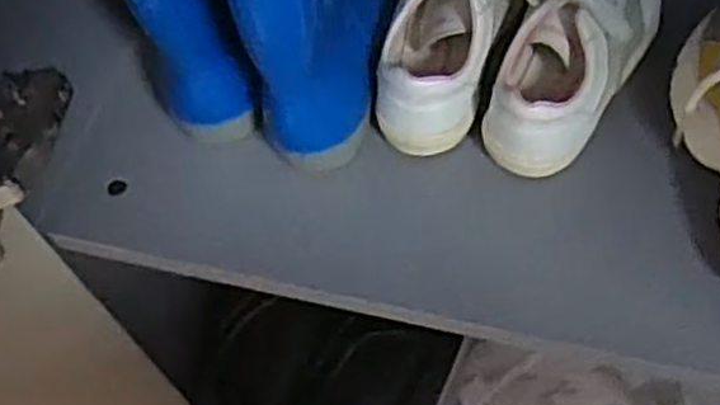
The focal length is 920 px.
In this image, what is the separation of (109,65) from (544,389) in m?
0.434

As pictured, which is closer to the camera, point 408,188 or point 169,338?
point 408,188

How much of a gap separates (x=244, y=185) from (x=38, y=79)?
4.86 inches

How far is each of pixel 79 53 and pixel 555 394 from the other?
459 millimetres

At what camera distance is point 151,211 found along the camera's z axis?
0.543 metres

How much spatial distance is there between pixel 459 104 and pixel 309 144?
0.273ft

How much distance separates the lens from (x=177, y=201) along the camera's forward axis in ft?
1.790

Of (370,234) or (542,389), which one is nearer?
(370,234)

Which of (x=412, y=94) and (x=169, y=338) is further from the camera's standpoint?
(x=169, y=338)

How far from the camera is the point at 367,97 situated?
0.521m

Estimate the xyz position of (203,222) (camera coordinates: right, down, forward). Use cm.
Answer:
(-9.1, 1.2, 54.8)

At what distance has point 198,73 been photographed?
1.607ft

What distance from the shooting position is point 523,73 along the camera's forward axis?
1.730 ft

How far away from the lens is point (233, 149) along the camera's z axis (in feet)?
1.785

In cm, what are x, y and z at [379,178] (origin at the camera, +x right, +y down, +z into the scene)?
(1.2, -1.4, 54.3)

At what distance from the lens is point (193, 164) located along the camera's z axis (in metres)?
0.544

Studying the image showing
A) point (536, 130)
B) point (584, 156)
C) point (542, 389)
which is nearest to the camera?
point (536, 130)

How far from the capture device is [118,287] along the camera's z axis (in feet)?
2.406

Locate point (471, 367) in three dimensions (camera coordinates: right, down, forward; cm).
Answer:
(9.4, 14.0, 76.7)

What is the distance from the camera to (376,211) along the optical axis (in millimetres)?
545

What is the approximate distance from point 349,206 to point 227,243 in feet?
0.245

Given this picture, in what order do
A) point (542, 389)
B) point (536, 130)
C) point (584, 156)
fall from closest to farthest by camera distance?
point (536, 130), point (584, 156), point (542, 389)

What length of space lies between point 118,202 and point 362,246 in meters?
0.142
